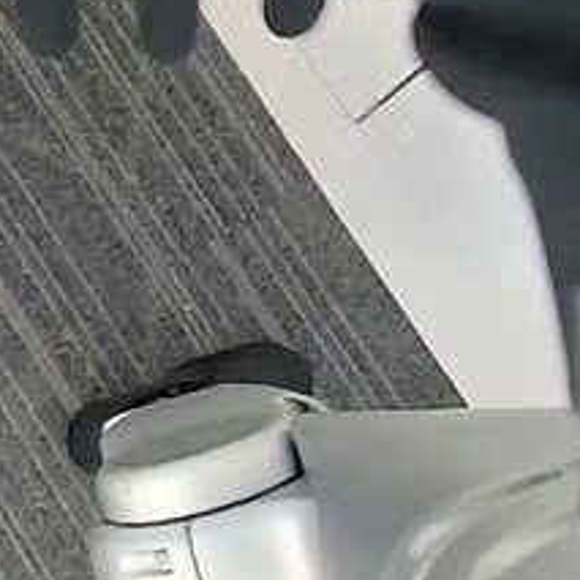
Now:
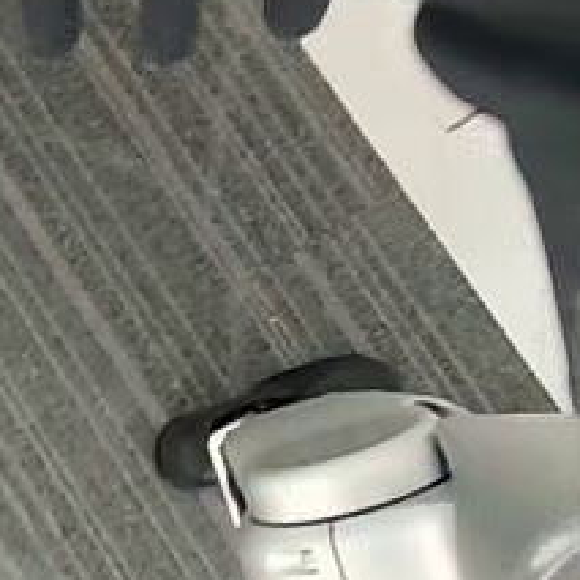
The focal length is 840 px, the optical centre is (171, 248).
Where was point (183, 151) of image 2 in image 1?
[102, 137]
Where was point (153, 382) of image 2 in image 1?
[67, 368]
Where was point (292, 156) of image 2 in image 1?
[209, 146]
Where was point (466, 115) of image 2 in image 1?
[376, 108]
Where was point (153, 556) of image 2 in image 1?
[62, 542]
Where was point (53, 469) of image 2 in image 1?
out of view
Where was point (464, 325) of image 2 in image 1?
[372, 315]
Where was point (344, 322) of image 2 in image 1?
[258, 310]
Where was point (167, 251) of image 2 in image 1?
[84, 236]
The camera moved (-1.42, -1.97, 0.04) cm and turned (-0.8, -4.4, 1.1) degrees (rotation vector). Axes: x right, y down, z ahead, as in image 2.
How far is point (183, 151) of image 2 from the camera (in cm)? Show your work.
Match in image 1: (102, 137)
Lens distortion: small
With the camera's turn undone = (102, 137) rotated by (0.8, 4.4, -1.1) degrees = (164, 126)
Shift in y = 126 − 151 = -25 px
Pixels from centre = 126 − 248 = -122 px
Depth = (focal length × move down − pixels from centre × move ahead) ÷ shift = (840 × (-1.97) − (-122) × 0.04) ÷ (-25) = (-1654.8 − (-4.88)) ÷ (-25) = -1649.92 ÷ (-25) = 66.0 cm
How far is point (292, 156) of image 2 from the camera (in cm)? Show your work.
Match in image 1: (209, 146)
Lens distortion: small
With the camera's turn undone = (209, 146) rotated by (0.8, 4.4, -1.1) degrees = (272, 132)
Shift in y = 132 − 156 = -24 px
Pixels from centre = 132 − 248 = -116 px
Depth = (focal length × move down − pixels from centre × move ahead) ÷ shift = (840 × (-1.97) − (-116) × 0.04) ÷ (-24) = (-1654.8 − (-4.64)) ÷ (-24) = -1650.16 ÷ (-24) = 68.8 cm
